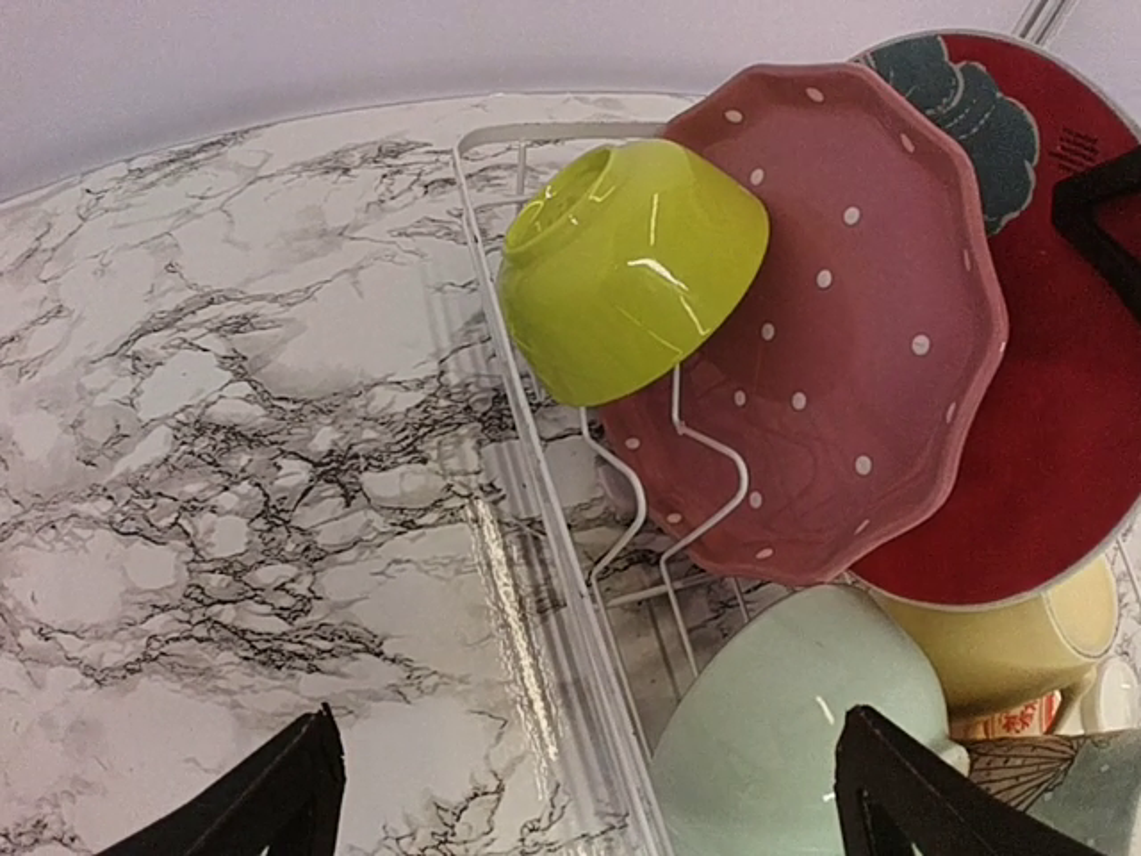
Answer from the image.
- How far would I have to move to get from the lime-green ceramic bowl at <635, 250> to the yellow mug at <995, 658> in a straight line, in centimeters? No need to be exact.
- 20 cm
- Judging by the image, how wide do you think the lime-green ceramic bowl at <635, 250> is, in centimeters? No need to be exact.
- 10 cm
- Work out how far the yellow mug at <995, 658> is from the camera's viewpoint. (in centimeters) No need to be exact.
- 18 cm
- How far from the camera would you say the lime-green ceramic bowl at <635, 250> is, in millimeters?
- 184 mm
